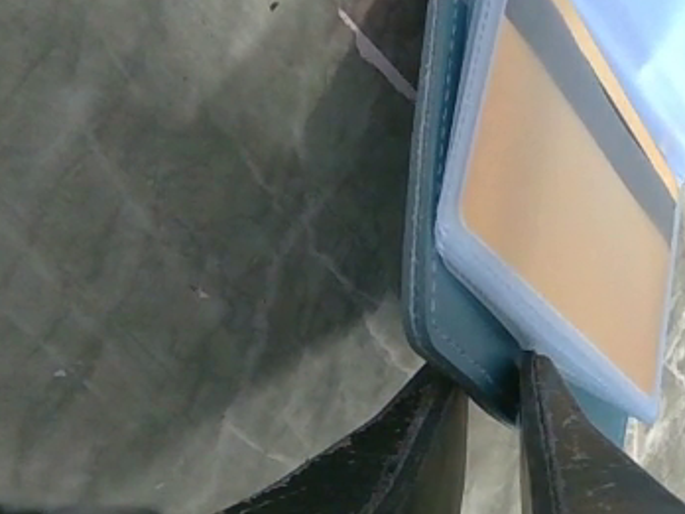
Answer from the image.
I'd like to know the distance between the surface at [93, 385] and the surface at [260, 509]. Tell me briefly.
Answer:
2.5 inches
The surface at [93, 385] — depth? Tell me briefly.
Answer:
The depth is 5.4 inches.
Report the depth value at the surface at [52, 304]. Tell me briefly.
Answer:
The surface at [52, 304] sits about 5.1 inches away.
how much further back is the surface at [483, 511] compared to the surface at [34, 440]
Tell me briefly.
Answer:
Roughly 2.8 inches farther from the camera.
